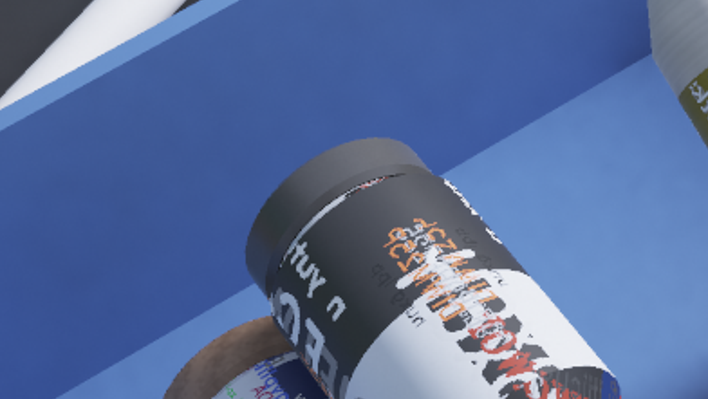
The point at (703, 378) is how far from the camera in centimeters? Just the number. Answer: 71.9
What is the distance between the camera and the hammer located at (123, 8) in centimeters? Just the number. Answer: 84.8
How far is the point at (344, 24) from where the picture was taken in centimeters? Just the number. Answer: 72.6
Find the depth of the point at (335, 134). Answer in centimeters. Just the number. Answer: 75.4
How long would a straight line from the jar located at (432, 340) to the point at (703, 378) be in centimeters? Just the number. Answer: 17.2
The point at (80, 345) and the jar located at (432, 340): which of them is farther from the lens? Answer: point at (80, 345)
